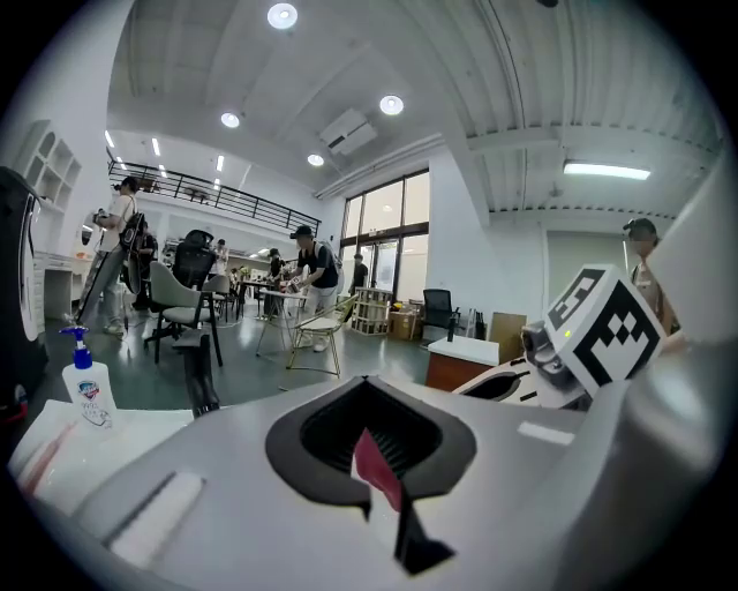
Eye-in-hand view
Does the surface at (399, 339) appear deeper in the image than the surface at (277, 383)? yes
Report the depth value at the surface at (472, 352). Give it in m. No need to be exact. 0.9 metres
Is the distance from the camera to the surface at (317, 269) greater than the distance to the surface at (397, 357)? no
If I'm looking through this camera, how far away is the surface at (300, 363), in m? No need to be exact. 1.6 metres
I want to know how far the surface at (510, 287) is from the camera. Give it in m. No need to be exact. 2.6 metres
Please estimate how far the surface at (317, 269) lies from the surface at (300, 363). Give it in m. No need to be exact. 1.0 metres
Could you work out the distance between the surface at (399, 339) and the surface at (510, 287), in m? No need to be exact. 2.2 metres
